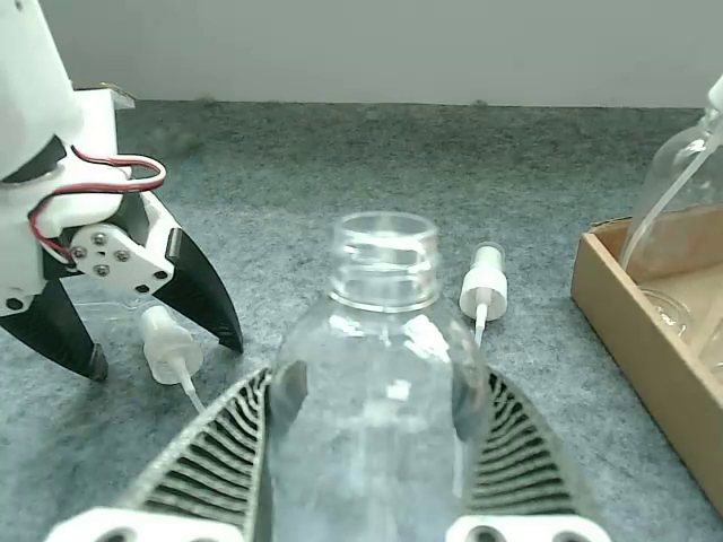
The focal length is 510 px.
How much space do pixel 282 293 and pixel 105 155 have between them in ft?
0.38

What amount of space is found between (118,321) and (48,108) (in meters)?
0.14

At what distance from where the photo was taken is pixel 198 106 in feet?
1.53

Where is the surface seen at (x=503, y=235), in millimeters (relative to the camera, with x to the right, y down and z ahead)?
(77, -22, 305)

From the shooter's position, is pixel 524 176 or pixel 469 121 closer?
pixel 524 176

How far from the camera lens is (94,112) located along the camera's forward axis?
21.3cm

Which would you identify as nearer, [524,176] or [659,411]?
[659,411]

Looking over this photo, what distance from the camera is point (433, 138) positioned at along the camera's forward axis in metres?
0.39

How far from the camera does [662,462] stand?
0.654 ft

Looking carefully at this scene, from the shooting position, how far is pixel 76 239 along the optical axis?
18.2 centimetres

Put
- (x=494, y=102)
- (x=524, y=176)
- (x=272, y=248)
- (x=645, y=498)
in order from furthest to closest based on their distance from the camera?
(x=494, y=102)
(x=524, y=176)
(x=272, y=248)
(x=645, y=498)

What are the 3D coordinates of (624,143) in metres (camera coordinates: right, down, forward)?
(0.180, -0.092, 0.368)

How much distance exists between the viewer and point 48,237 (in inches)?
7.09

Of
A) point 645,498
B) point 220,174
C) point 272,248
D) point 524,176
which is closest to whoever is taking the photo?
point 645,498

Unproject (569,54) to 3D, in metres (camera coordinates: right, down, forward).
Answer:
(0.149, -0.166, 0.390)

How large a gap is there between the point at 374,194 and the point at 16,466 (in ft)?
0.79

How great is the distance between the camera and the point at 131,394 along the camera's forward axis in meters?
0.24

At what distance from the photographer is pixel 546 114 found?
0.41 meters

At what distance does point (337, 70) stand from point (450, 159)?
0.455 ft

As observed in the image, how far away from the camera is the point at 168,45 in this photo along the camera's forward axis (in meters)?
0.45

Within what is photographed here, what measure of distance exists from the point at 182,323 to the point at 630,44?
367 mm

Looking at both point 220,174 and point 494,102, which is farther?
point 494,102

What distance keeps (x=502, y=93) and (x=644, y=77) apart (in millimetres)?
106
